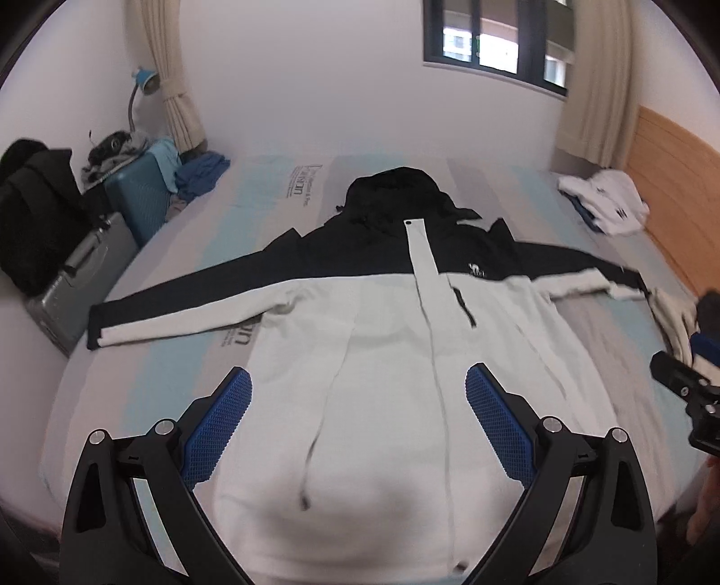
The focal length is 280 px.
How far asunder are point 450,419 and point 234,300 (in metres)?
0.408

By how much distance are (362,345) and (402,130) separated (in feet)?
2.944

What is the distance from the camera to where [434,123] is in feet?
2.916

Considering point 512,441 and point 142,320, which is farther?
point 142,320

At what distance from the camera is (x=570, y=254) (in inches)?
22.59

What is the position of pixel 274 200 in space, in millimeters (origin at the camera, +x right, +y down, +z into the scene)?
(-253, -295, 783)

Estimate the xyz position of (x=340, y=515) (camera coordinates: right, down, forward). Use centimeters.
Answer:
(-1.8, 23.7, 23.2)

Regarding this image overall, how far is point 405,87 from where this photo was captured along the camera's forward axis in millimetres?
794

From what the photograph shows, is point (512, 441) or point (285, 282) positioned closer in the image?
point (512, 441)

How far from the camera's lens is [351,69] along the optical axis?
2.472 ft

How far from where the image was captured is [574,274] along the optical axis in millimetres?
503

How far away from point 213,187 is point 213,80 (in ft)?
1.563

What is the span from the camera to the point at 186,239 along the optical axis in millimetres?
667

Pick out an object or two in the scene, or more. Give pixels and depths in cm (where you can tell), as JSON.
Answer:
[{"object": "striped mattress", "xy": [180, 360], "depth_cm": 38.8}, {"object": "large hooded jacket", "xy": [374, 360], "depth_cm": 38.9}, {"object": "black bag", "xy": [32, 212]}]

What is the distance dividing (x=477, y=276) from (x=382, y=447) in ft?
1.292

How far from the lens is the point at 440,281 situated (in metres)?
0.511

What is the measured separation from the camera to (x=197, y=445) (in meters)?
0.065

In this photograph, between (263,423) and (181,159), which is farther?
(181,159)
